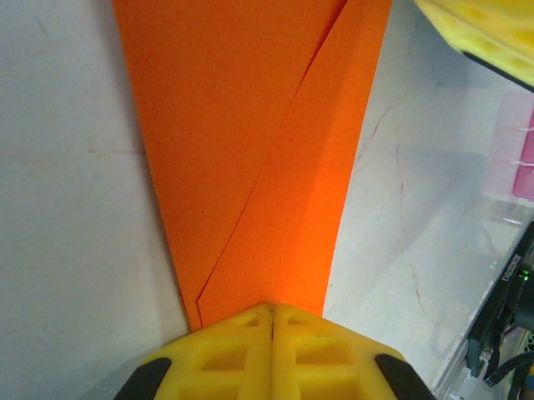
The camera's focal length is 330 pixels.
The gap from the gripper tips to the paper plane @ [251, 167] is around 0.046 m.
